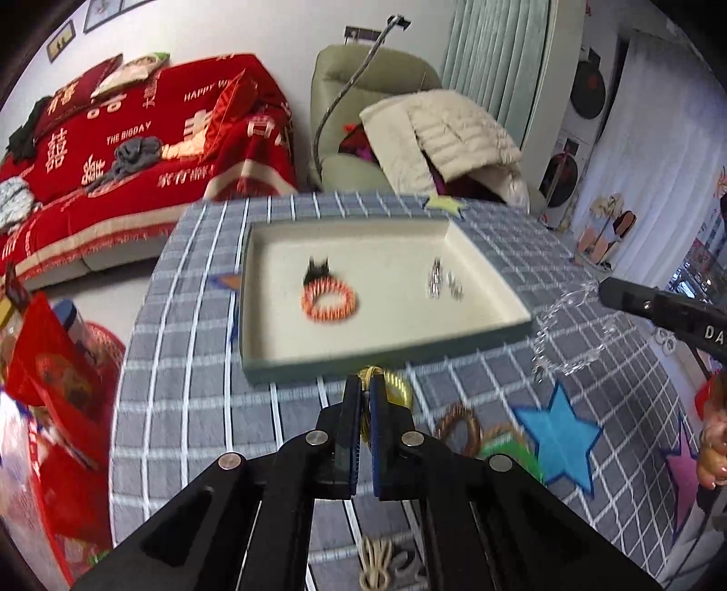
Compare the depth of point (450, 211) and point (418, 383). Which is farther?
Point (450, 211)
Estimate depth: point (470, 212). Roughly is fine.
52 cm
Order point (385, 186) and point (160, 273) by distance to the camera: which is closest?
Point (160, 273)
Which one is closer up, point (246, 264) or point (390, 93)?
Point (246, 264)
